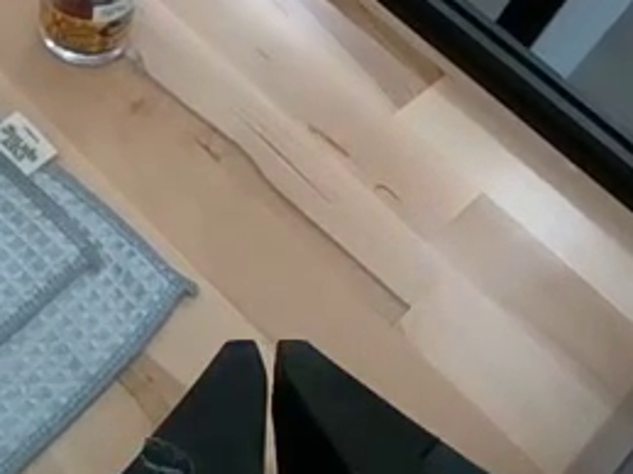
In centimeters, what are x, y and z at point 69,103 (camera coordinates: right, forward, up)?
(-10.6, 33.3, 5.7)

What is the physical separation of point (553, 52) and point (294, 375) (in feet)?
4.866

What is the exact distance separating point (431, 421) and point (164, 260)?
0.118 metres

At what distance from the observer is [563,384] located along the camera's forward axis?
1.101ft

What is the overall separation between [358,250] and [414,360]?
51 mm

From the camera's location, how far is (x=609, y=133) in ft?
1.318

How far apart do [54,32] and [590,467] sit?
11.02 inches

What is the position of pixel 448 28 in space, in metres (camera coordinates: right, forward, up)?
(0.063, 0.407, 0.103)

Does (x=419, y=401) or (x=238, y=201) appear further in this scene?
(x=238, y=201)

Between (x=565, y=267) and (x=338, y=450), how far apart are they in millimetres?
311

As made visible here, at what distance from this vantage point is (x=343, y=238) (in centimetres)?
34.0

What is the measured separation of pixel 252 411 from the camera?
0.270 feet

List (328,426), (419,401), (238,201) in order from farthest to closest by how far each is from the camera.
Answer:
1. (238,201)
2. (419,401)
3. (328,426)

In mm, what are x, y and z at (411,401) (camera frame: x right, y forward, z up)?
(35, 311, -63)

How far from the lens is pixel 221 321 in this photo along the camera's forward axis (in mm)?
303

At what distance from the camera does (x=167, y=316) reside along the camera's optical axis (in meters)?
0.297

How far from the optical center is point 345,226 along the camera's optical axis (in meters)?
0.344

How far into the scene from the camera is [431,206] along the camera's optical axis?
363 mm

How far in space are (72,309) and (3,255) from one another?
0.108 feet

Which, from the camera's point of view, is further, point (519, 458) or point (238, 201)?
point (238, 201)

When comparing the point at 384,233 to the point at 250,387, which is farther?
the point at 384,233

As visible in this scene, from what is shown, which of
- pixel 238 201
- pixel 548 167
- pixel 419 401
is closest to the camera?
pixel 419 401

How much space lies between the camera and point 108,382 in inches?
10.84
